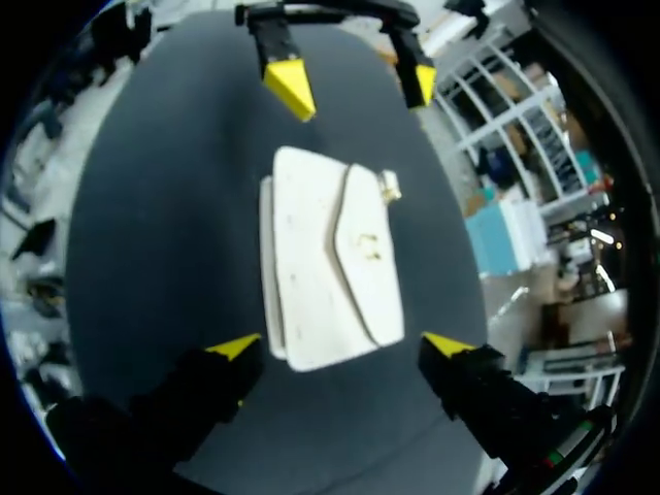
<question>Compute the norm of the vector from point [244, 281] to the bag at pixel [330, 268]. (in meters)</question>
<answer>Approximately 0.088 m</answer>
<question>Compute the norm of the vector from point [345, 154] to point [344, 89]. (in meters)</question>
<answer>Approximately 0.201 m</answer>
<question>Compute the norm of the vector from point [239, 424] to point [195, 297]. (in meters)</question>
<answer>Approximately 0.138 m</answer>
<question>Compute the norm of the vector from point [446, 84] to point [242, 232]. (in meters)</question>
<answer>Approximately 3.979 m</answer>
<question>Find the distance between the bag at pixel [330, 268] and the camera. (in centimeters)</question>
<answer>Approximately 18.9 cm</answer>
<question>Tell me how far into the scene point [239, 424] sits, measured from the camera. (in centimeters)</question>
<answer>Approximately 15.8 cm</answer>
